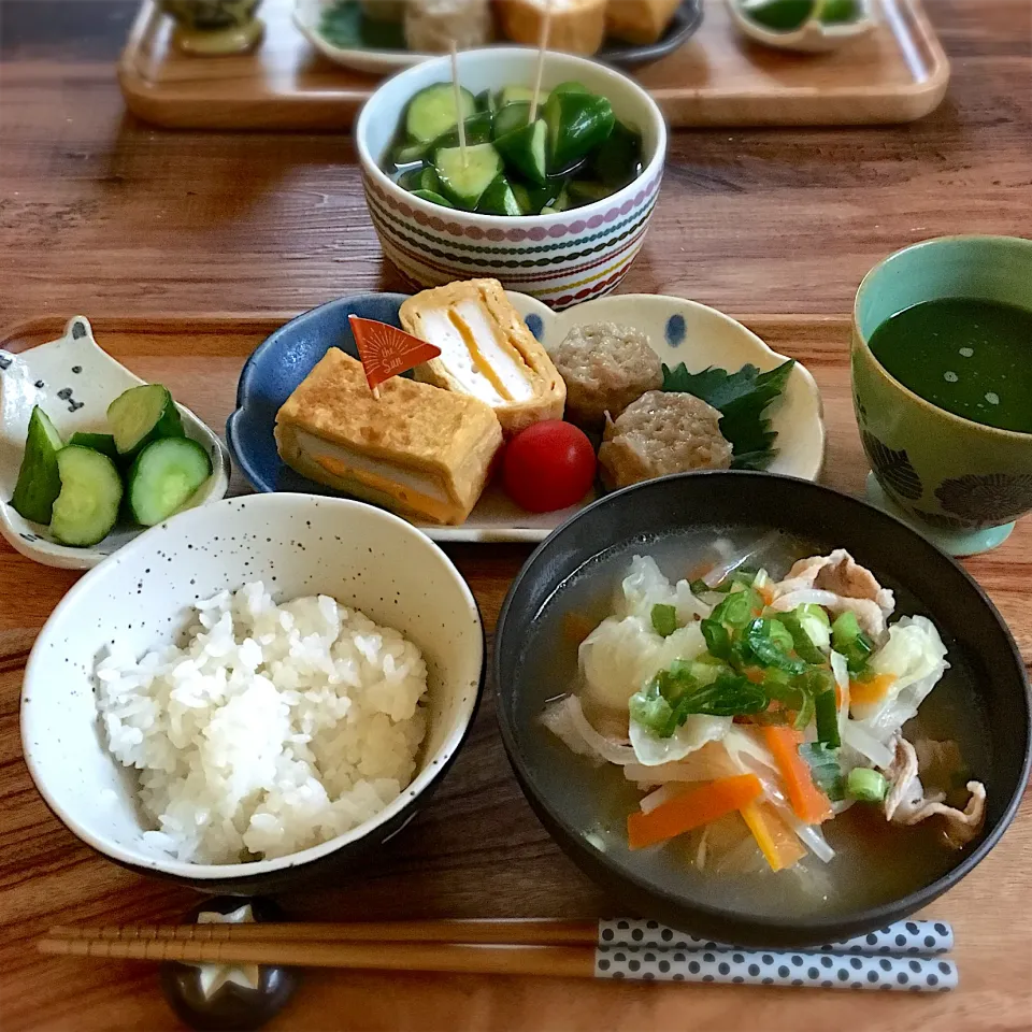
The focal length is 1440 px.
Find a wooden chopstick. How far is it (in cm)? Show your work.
Location: (542, 964)
Edge pixels: (39, 945), (955, 977)
Size in the image = √((955 - 39)² + (977 - 945)²) = 917 px
Real size ≈ 23.0 cm
Distance = focal length · real size / size in the image = 1440 · 23.0 / 917 = 36.1 cm
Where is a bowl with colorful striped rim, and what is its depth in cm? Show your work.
Location: (512, 241)
Edge pixels: (361, 168), (651, 209)
Size in the image = √((651 - 361)² + (209 - 168)²) = 293 px
Real size ≈ 10.3 cm
Distance = focal length · real size / size in the image = 1440 · 10.3 / 293 = 50.6 cm
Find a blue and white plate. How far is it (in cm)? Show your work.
Location: (548, 326)
Edge pixels: (239, 399), (811, 377)
Size in the image = √((811 - 239)² + (399 - 377)²) = 572 px
Real size ≈ 19.2 cm
Distance = focal length · real size / size in the image = 1440 · 19.2 / 572 = 48.3 cm
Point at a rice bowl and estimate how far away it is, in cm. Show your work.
Location: (167, 620)
Edge pixels: (28, 765), (476, 611)
Size in the image = √((476 - 28)² + (765 - 611)²) = 474 px
Real size ≈ 12.7 cm
Distance = focal length · real size / size in the image = 1440 · 12.7 / 474 = 38.6 cm
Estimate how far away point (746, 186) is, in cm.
59.9
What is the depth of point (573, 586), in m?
0.412
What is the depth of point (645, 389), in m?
0.472
